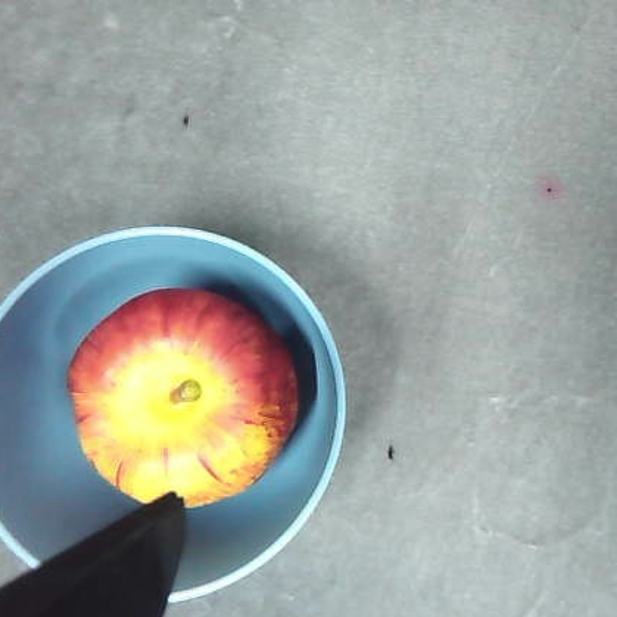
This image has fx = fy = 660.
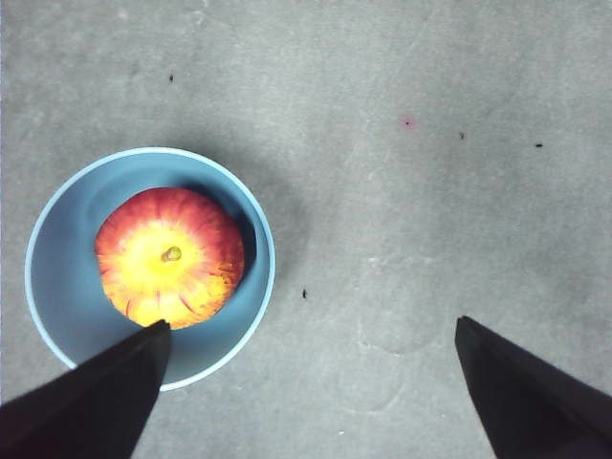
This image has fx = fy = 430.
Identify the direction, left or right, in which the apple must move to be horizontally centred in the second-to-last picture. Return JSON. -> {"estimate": "right"}
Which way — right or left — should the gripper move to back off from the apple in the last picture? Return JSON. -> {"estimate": "right"}
